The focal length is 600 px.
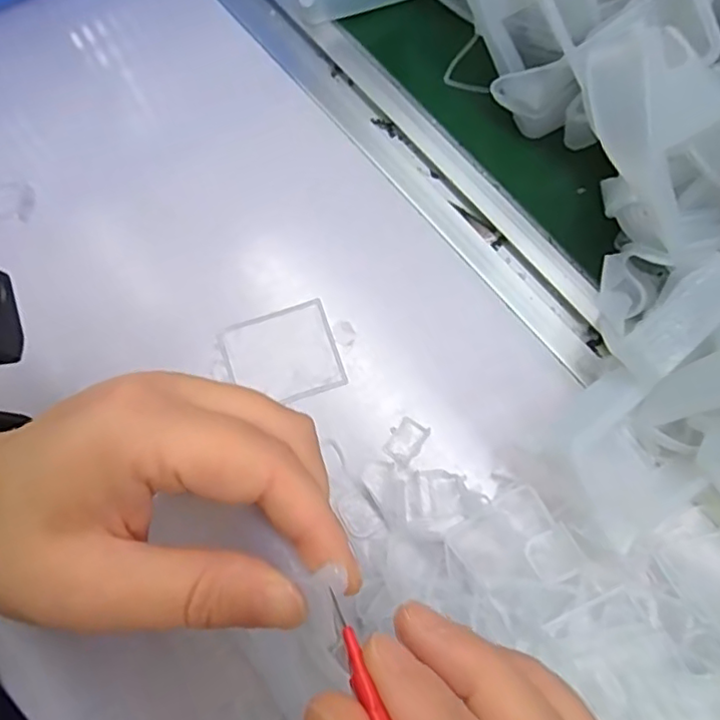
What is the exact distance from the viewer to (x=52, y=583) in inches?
5.52

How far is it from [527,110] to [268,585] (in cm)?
26.6

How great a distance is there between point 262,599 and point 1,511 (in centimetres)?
6.7

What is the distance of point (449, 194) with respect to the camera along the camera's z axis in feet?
1.026

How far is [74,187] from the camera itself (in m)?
0.431

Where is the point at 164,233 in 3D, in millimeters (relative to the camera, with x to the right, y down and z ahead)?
(-152, -99, 463)

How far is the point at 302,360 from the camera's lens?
0.276 m

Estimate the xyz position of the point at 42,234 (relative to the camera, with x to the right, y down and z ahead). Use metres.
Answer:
(-0.238, -0.094, 0.447)

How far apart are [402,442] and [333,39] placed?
0.234 meters

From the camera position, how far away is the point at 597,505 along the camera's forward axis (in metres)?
0.221

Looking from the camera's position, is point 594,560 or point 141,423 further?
point 594,560

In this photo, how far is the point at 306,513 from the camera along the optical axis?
149mm

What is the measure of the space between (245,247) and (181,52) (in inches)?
5.77

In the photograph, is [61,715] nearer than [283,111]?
Yes

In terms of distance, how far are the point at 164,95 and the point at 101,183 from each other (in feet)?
0.269

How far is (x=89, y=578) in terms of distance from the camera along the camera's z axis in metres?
0.141

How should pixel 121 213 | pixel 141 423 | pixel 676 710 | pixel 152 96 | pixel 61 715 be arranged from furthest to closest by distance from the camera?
1. pixel 121 213
2. pixel 152 96
3. pixel 61 715
4. pixel 676 710
5. pixel 141 423

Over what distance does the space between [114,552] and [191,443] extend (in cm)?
3.3

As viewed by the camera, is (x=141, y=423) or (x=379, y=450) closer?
(x=141, y=423)

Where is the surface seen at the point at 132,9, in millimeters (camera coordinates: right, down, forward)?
(-134, -208, 352)

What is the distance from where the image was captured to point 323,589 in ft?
0.489

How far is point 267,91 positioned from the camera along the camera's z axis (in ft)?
1.328

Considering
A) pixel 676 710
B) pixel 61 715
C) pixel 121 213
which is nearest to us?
pixel 676 710
